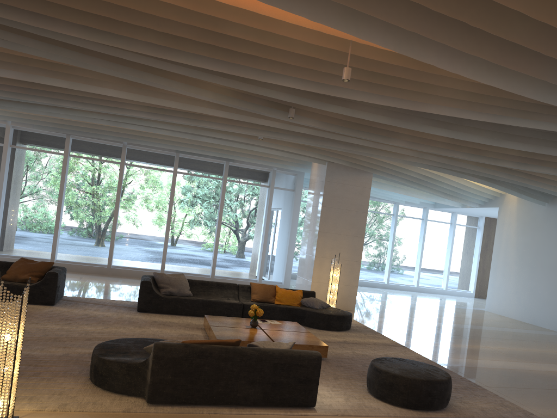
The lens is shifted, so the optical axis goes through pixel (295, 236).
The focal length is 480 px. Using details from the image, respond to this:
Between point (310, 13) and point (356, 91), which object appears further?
point (356, 91)

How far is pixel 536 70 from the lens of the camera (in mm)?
4702

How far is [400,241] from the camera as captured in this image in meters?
19.8

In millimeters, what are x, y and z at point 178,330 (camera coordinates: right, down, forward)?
(-1825, 1468, 7555)

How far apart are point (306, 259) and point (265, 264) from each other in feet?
7.06

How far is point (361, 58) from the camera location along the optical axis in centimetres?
556

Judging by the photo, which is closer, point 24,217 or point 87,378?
point 87,378

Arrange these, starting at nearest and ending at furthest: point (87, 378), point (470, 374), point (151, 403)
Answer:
point (151, 403) → point (87, 378) → point (470, 374)

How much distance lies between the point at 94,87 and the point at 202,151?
5334 millimetres

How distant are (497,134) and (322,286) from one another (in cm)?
590

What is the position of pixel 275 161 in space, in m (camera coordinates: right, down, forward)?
(-0.54, -2.05, 13.13)

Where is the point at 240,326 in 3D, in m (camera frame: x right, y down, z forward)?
(-0.84, 1.38, 7.42)

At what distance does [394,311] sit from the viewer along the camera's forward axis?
13.1 m

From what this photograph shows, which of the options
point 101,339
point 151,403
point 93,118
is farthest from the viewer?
point 93,118

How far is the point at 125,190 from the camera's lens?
1305 cm

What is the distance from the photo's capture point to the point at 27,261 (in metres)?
8.61

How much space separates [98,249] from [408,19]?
11056 mm

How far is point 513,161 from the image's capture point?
29.3ft

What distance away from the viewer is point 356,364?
6928mm

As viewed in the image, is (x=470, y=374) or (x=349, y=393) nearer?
(x=349, y=393)

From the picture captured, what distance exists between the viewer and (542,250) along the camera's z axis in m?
14.2

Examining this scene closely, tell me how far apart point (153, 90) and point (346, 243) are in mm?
6216

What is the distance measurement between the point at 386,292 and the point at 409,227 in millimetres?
3270
